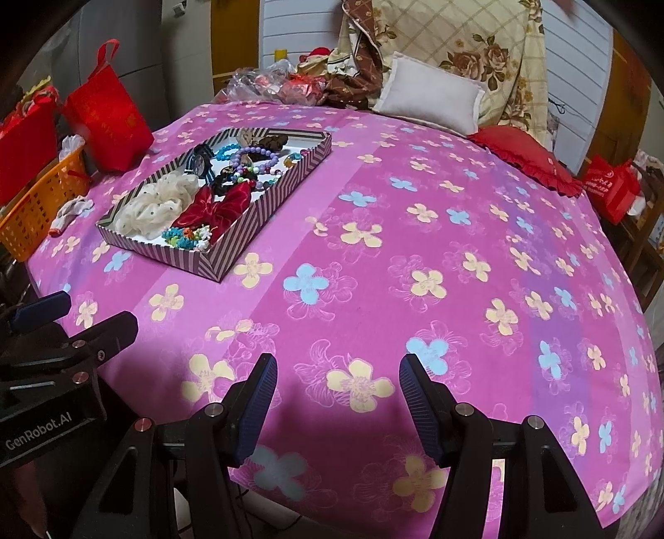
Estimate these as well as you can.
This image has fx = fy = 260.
Query: Could you estimate how far the surface at (370, 345) is from the camera? I need it in millimeters.
Result: 189mm
Query: the depth at the surface at (186, 162)? I need it in millimeters.
Result: 342mm
Query: The surface at (343, 261) is how far from the camera? I need it in millimeters.
Result: 239mm
Query: How far into the scene is the surface at (408, 158), counting from the camera? I need it in millimeters.
Result: 424mm
Query: What's farther from the viewpoint: the surface at (455, 193) or the surface at (312, 409)?
Result: the surface at (455, 193)
Query: Depth estimate for the surface at (375, 110), please. I need it in millimeters.
Result: 792mm
Query: Find the distance between the surface at (408, 158) and the surface at (370, 345). I need it in millimeters.
Result: 397mm
Query: Tell me how far it is between the surface at (312, 409) and the surface at (343, 261). I need it in millimeters.
Result: 137mm
